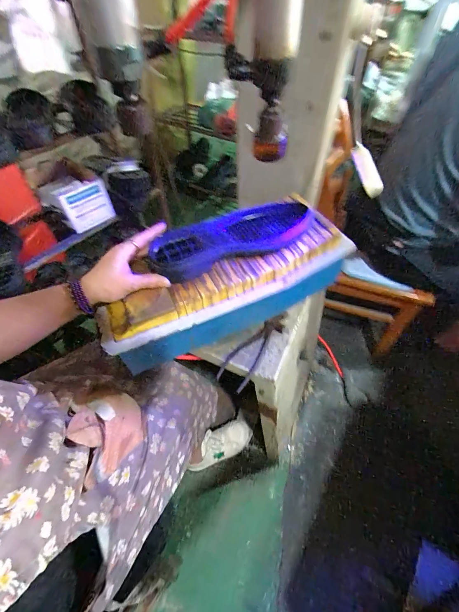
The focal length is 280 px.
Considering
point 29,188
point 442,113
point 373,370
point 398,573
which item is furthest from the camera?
point 373,370

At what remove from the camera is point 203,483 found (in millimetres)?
995

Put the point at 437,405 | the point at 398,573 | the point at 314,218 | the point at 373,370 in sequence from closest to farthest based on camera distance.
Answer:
the point at 314,218 → the point at 398,573 → the point at 437,405 → the point at 373,370

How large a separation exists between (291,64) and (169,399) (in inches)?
23.12

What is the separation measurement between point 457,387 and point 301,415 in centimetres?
55.4

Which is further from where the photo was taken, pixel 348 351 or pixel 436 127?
pixel 348 351

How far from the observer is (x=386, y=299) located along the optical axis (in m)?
0.965

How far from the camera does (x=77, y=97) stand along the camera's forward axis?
2.475ft

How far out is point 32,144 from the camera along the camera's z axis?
559 millimetres

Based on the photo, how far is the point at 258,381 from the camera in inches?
21.33

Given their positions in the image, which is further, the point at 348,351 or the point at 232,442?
the point at 348,351

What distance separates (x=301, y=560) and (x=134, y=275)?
1.019 m

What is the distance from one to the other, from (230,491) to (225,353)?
694 millimetres

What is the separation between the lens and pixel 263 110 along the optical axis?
341mm

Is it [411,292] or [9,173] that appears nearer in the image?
[9,173]

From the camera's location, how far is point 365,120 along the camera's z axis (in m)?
1.093

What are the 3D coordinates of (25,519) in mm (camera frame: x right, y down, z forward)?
(-154, 161, 214)

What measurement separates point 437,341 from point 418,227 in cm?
51.8

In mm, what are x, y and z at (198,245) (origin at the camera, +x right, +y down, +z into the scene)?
(-50, -96, 451)

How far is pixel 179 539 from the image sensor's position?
888mm

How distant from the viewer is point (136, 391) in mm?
619

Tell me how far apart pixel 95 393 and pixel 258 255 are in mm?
382

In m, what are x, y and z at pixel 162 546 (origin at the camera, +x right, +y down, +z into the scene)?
(-0.203, 0.726, 0.854)
